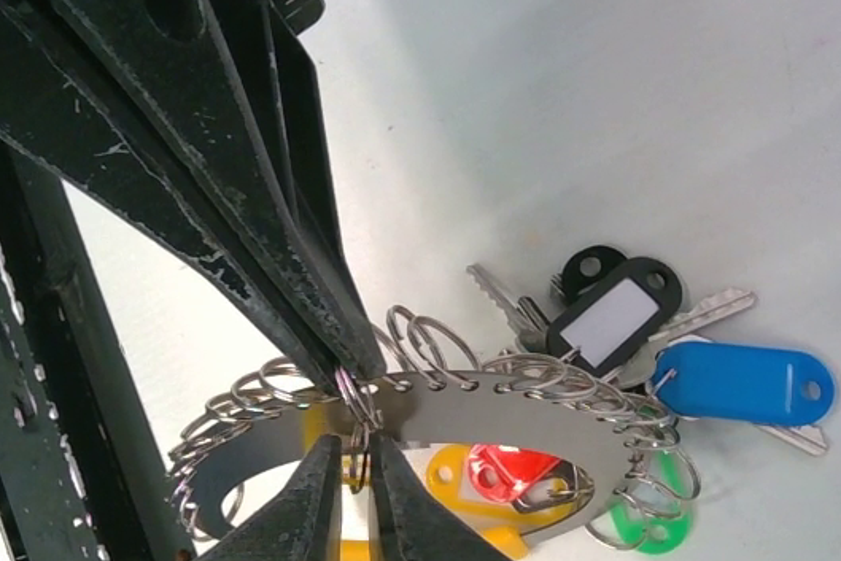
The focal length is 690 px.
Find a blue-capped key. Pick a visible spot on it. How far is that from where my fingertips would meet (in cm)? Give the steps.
Where the fingertips would meet: pixel (353, 451), depth ≈ 14.9 cm
Blue-capped key: pixel (765, 386), depth ≈ 19.3 cm
Forward = object depth - fingertip depth = 19.3 - 14.9 = 4.4 cm
Right of the fingertips ≈ 11.6 cm
Down from the fingertips ≈ -1.3 cm
Straight-line distance = sqrt(forward^2 + right^2 + down^2) = sqrt(4.4^2 + 11.6^2 + (-1.3)^2) = 12.5 cm
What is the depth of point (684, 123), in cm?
20.7
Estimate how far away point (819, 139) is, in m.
0.196
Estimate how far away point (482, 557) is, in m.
0.084
